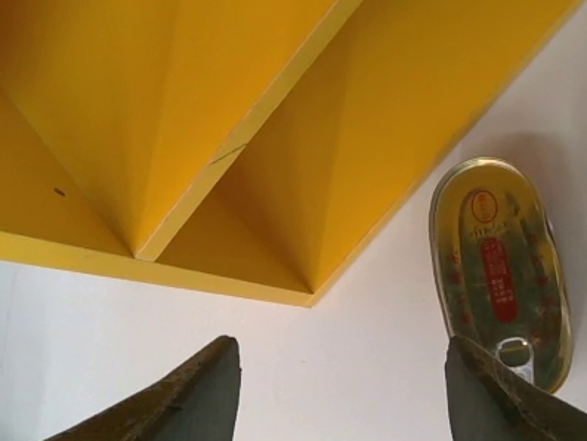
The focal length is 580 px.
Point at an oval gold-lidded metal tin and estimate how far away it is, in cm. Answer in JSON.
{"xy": [496, 261], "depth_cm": 33.9}
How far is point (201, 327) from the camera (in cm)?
46.3
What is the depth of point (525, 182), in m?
0.333
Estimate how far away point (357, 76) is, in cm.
42.2
